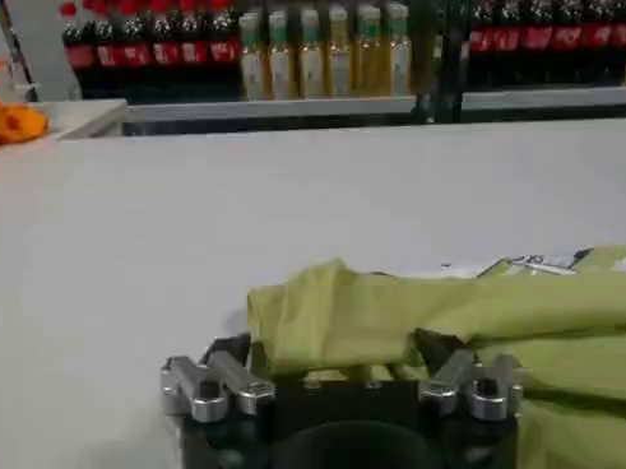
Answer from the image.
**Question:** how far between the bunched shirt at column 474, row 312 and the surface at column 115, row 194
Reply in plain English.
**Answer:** As the crow flies, the bunched shirt at column 474, row 312 to the surface at column 115, row 194 is 35.7 cm.

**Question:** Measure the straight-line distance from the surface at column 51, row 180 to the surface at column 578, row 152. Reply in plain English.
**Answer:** The straight-line distance between the surface at column 51, row 180 and the surface at column 578, row 152 is 59.5 cm.

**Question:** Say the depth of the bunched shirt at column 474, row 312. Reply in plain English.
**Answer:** The distance between the camera and the bunched shirt at column 474, row 312 comes out to 22.3 cm.

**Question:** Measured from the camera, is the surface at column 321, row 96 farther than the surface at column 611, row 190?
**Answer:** yes

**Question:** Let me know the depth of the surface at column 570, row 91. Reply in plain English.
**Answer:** The z-distance from the camera to the surface at column 570, row 91 is 103.4 cm.

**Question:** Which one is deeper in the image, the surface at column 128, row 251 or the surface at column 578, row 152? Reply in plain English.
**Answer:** From the camera's viewpoint, the farther of the surface at column 578, row 152 and the surface at column 128, row 251 is the surface at column 578, row 152.

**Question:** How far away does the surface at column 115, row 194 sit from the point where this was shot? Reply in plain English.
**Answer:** The surface at column 115, row 194 has a depth from the camera of 42.1 cm.

